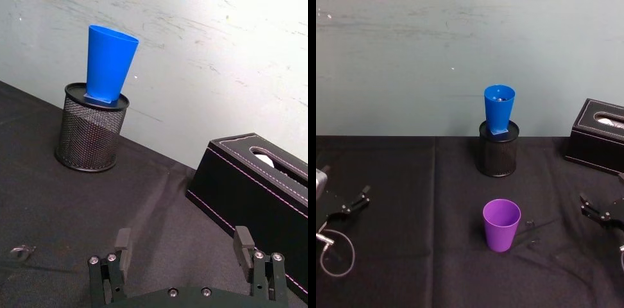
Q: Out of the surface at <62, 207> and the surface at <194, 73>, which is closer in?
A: The surface at <62, 207>.
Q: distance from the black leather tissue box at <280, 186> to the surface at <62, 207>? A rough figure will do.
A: 24 cm.
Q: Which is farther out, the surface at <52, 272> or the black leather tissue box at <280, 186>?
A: The black leather tissue box at <280, 186>.
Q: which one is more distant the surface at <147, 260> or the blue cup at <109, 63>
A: The blue cup at <109, 63>.
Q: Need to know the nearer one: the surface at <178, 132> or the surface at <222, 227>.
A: The surface at <222, 227>.
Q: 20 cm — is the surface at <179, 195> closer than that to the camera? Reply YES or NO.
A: NO.
